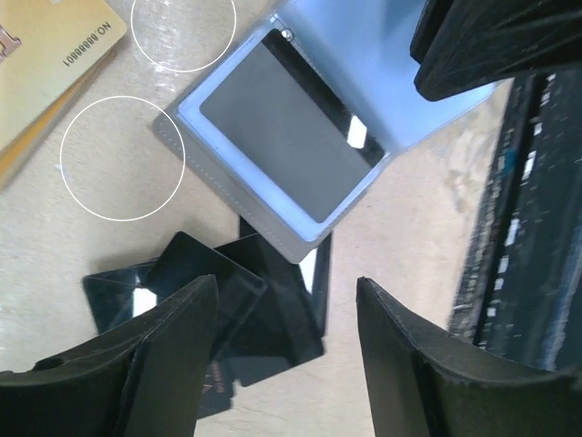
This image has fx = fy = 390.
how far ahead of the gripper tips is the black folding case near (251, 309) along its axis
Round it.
3 cm
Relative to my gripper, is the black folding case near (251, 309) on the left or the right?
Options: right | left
left
